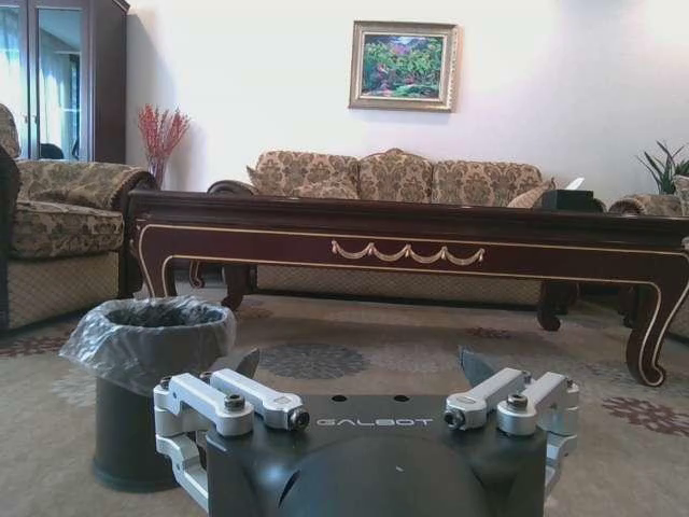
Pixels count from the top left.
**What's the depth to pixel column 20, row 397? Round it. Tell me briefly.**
It's roughly 1.0 metres from the lens.

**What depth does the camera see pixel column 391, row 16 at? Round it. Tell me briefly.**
I'd say 3.2 metres.

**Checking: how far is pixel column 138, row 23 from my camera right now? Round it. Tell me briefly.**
3.3 metres or so.

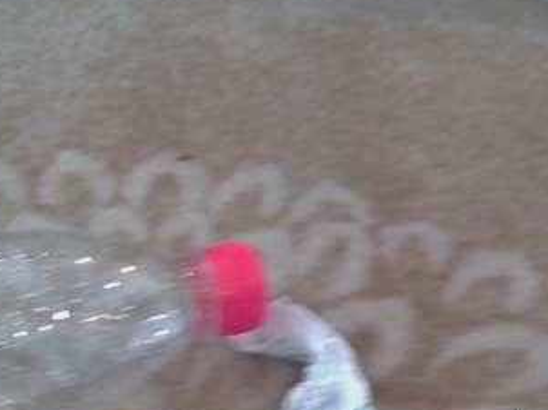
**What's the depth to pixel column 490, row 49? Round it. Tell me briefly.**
It's roughly 0.5 metres from the lens.

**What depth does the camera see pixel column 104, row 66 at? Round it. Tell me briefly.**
I'd say 0.5 metres.

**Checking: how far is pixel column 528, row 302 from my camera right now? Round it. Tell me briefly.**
0.3 metres or so.

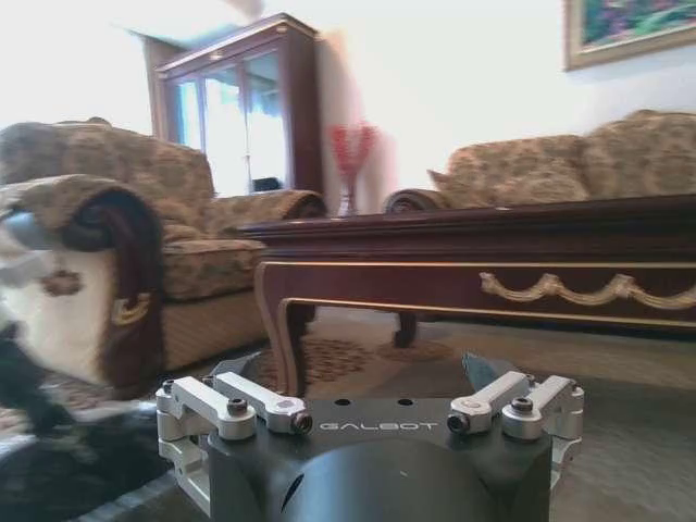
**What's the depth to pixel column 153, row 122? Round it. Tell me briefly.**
It's roughly 3.8 metres from the lens.

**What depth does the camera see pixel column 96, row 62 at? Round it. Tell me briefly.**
I'd say 3.4 metres.

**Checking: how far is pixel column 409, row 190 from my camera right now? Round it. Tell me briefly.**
2.1 metres or so.

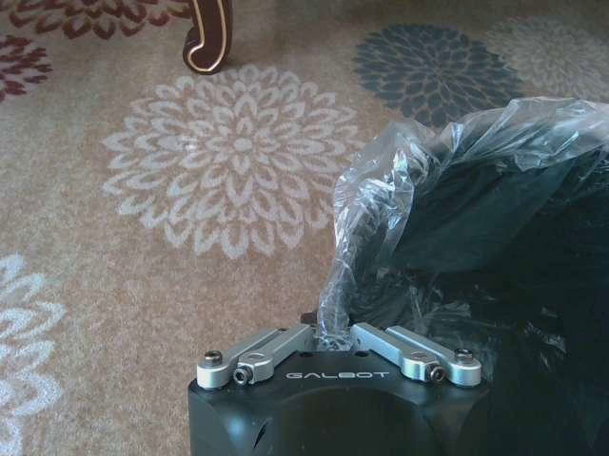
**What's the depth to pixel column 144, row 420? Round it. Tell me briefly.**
It's roughly 0.4 metres from the lens.

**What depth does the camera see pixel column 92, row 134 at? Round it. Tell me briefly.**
I'd say 0.6 metres.

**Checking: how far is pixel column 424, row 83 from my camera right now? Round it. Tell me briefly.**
0.8 metres or so.

